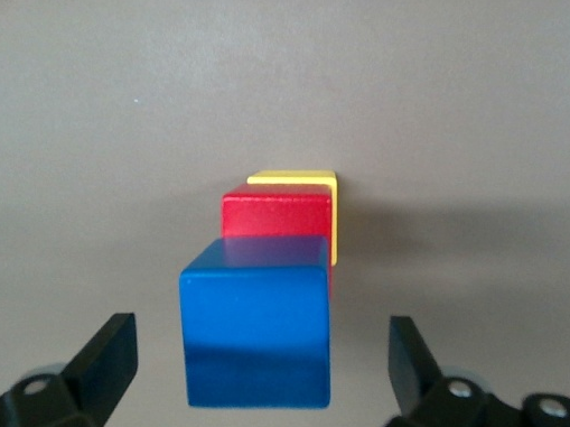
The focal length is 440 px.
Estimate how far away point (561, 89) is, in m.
0.270
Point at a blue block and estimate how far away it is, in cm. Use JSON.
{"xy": [252, 291], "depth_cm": 13.8}
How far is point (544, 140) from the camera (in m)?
0.273
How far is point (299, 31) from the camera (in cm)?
27.9
